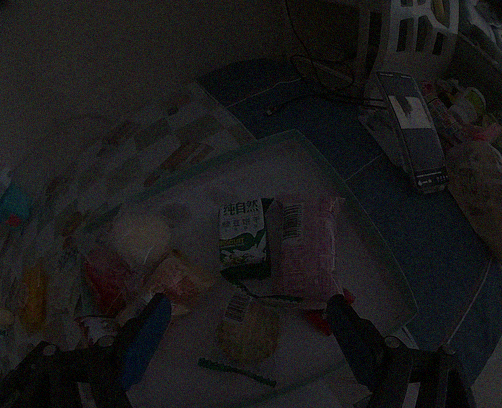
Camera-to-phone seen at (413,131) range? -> 21 cm
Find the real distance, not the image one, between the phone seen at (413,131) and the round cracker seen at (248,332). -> 28 cm
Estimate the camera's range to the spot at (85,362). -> 4 cm
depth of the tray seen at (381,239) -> 17 cm
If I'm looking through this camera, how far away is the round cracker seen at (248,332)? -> 15 cm
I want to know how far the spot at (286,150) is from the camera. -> 26 cm
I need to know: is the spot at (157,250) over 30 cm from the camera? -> No
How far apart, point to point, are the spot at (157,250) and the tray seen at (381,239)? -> 19 cm
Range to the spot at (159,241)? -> 18 cm
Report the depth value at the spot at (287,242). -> 17 cm
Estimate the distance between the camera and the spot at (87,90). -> 30 cm
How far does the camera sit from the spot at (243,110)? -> 33 cm
